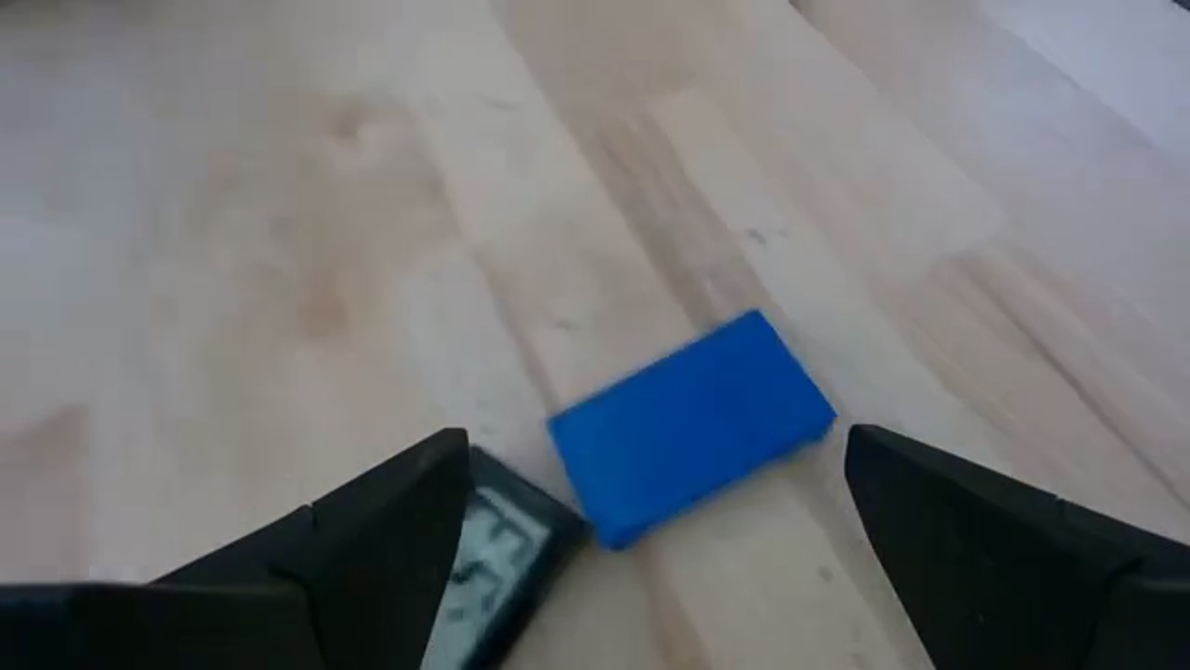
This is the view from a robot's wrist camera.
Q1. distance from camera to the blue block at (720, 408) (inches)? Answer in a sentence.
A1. Along the camera's viewing axis, the blue block at (720, 408) is 5.7in out.

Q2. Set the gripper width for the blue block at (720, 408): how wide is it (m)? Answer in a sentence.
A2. The blue block at (720, 408) is approximately 0.034m in width.

